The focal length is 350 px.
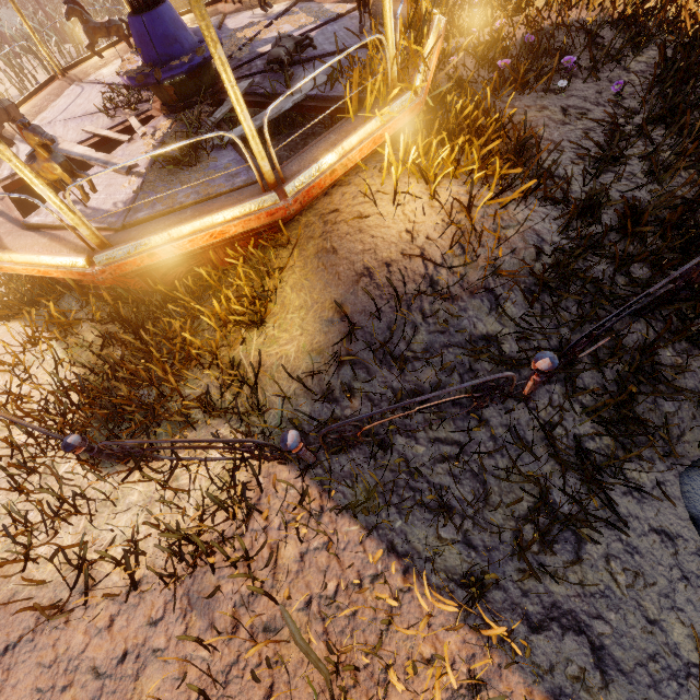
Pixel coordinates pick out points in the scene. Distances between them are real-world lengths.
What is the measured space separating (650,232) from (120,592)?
569cm

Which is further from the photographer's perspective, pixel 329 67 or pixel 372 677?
pixel 329 67

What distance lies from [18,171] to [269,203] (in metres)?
2.06

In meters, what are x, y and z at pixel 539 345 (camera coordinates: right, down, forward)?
(1.76, -0.05, 3.25)

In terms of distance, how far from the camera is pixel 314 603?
2.63m

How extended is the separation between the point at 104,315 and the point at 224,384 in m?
2.55

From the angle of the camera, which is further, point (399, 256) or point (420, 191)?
point (420, 191)

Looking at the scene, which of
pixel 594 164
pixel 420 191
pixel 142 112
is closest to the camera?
pixel 420 191

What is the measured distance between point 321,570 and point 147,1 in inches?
283

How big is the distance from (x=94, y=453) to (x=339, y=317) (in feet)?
8.52

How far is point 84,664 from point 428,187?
5075 mm

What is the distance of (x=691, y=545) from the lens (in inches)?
115

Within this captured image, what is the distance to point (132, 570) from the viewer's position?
2.59 metres

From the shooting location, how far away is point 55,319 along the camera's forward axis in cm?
455

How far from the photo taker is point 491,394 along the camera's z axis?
3.14 meters

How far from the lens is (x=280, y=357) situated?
3.77 m

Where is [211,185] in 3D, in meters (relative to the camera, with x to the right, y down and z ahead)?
(-1.60, -1.90, 4.04)

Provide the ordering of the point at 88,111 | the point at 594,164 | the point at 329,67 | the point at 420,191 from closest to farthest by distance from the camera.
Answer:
the point at 420,191
the point at 594,164
the point at 329,67
the point at 88,111

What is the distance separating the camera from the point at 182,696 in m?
2.36

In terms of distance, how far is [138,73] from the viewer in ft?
16.3

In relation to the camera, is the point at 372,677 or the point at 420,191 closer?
the point at 372,677

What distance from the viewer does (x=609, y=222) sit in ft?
11.8

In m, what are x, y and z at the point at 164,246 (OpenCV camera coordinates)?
(-1.86, -1.04, 3.52)
